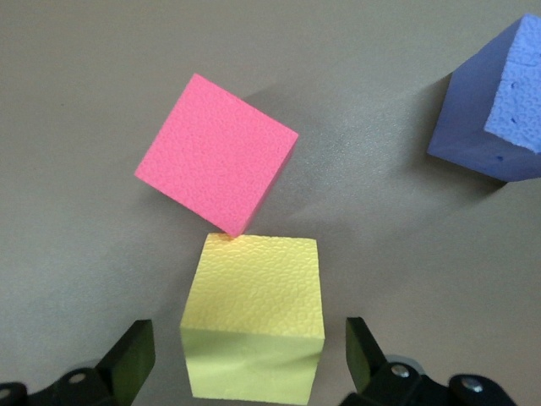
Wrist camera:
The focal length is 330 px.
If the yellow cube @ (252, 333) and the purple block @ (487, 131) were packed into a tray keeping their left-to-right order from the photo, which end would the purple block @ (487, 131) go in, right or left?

Right.

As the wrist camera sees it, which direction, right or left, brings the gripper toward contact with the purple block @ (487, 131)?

Right.

